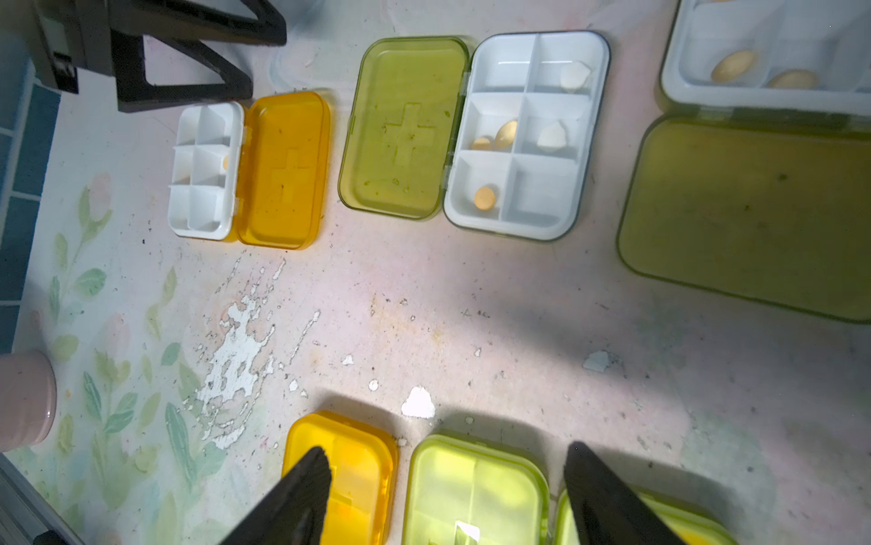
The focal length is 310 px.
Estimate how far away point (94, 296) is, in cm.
29.5
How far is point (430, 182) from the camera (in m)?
0.184
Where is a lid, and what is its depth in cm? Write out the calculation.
Location: (476, 489)
Opposite edges: (408, 489), (547, 489)
Size in pixels = 547 - 408 = 139 px
Physical size ≈ 7.1 cm
Depth = focal length · physical size / size in pixels = 310 · 7.1 / 139 = 15.8 cm
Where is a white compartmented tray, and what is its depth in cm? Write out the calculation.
Location: (533, 178)
Opposite edges: (463, 116), (591, 142)
Size in pixels = √((591 - 463)² + (142 - 116)²) = 131 px
Physical size ≈ 6.6 cm
Depth = focal length · physical size / size in pixels = 310 · 6.6 / 131 = 15.6 cm
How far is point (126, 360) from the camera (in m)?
0.276
